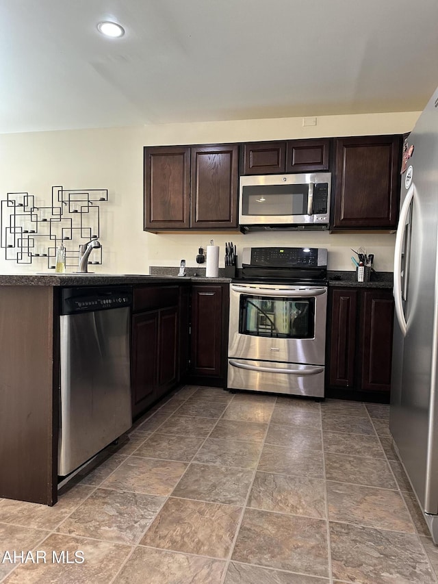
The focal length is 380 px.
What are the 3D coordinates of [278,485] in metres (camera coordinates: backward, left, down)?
(-1.68, -0.26, 0.86)

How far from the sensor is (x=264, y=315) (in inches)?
119

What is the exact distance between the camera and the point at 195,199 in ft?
11.2

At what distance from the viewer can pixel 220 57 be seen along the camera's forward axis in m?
2.57

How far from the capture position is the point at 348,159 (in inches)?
122

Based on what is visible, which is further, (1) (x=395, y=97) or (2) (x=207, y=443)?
(1) (x=395, y=97)

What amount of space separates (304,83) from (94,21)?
1530 mm

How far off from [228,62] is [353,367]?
2.40 m

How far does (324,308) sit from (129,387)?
1.62 m

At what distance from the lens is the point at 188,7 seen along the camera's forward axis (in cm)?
209

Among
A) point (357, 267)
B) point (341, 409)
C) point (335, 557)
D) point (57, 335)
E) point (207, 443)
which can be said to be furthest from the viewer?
point (357, 267)

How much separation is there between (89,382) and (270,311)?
1692 millimetres

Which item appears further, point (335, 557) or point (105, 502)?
point (105, 502)

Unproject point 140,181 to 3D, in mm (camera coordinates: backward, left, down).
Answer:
(-3846, 795, -1117)

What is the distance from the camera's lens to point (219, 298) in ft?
10.4

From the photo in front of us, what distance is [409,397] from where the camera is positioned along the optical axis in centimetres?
165

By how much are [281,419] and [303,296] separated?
3.07 ft

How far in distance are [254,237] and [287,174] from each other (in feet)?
2.19

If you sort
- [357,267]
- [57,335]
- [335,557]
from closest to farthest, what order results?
[335,557], [57,335], [357,267]

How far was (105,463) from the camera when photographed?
1.85m

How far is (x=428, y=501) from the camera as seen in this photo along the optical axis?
137cm

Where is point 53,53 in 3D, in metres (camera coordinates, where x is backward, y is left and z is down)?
(-2.56, 1.12, -1.61)

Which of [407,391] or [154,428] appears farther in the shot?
[154,428]
